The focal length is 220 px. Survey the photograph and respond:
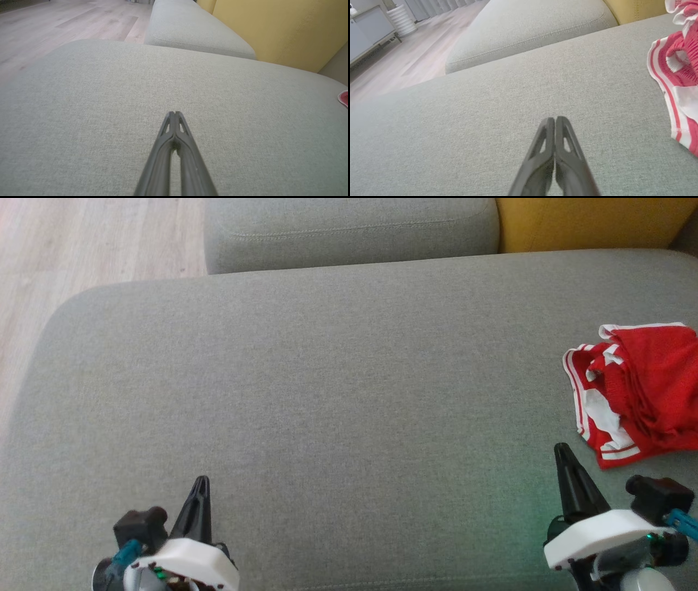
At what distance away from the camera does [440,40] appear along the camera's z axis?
2.488 m

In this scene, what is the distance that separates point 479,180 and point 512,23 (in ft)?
1.901

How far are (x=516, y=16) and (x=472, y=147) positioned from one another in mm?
570

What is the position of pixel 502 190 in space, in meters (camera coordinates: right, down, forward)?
(-0.020, 0.090, 0.218)

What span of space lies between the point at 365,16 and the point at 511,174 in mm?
3180

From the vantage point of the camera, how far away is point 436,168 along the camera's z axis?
277 mm

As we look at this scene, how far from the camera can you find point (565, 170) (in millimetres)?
73

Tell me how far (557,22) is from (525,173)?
2.036ft

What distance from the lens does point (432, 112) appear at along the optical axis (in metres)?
0.387

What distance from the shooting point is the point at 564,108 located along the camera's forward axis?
268 mm

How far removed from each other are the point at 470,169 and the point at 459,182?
0.058 ft

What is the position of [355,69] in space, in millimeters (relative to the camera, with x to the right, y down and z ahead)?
(-1898, -315, 2745)

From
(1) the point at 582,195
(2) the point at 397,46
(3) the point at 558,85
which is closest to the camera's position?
(1) the point at 582,195

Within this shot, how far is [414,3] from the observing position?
393.3 centimetres

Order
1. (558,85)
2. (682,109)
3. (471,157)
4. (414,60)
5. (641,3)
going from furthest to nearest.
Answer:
(414,60), (641,3), (558,85), (471,157), (682,109)

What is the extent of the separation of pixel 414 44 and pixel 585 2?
2.544 m

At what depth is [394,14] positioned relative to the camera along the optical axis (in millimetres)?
3215

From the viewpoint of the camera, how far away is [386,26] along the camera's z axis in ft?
9.638

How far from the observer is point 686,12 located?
0.168m

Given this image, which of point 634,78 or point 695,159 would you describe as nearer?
point 695,159

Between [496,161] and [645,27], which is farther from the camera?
[645,27]

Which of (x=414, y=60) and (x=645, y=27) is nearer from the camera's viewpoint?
(x=645, y=27)

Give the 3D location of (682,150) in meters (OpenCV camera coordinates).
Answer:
(0.138, 0.046, 0.175)
